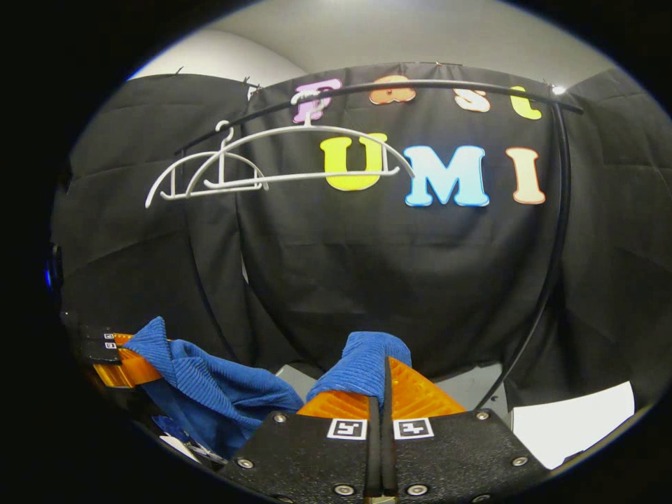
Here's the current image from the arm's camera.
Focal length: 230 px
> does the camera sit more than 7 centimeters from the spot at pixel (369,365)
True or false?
True
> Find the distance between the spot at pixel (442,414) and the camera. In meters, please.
Approximately 0.062 meters
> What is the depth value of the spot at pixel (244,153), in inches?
Approximately 45.2 inches
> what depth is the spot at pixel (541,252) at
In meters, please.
Approximately 0.716 meters
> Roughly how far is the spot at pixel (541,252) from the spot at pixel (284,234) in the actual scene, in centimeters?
Approximately 126.2 centimeters
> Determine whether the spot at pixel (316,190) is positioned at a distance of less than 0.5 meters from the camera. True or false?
False
